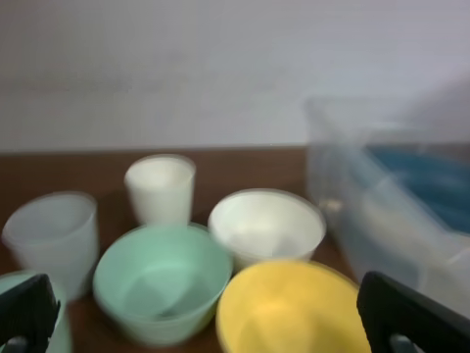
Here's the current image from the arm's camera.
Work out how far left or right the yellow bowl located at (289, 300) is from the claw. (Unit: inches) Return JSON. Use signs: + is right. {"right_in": 2.9}
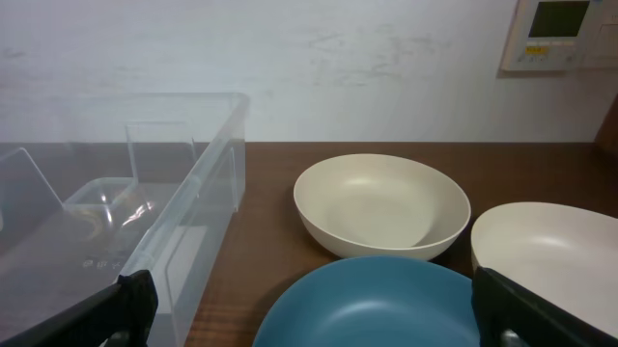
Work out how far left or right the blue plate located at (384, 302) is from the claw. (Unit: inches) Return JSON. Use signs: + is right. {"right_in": 2.7}
